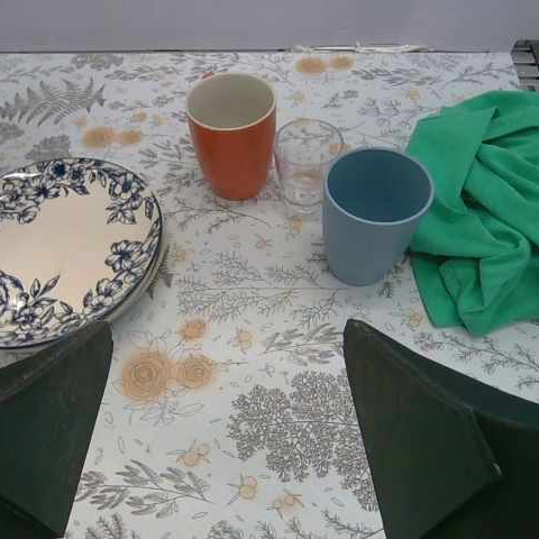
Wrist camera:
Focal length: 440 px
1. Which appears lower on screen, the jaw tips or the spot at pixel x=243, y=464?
The spot at pixel x=243, y=464 is lower in the image.
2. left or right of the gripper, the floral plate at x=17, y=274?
Left, I think.
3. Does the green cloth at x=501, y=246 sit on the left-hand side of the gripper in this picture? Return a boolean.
false
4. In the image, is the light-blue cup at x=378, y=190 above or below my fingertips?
The light-blue cup at x=378, y=190 appears above the fingertips in the image.
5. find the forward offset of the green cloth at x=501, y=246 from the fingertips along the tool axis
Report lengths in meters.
Roughly 0.145 meters ahead of the tips.
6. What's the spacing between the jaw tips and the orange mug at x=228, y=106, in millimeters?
Estimated at 330 millimeters.
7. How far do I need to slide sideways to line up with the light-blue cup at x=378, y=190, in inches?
It comes to 4.8 inches to the right.
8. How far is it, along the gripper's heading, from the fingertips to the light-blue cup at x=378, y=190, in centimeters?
20.5 centimeters more.
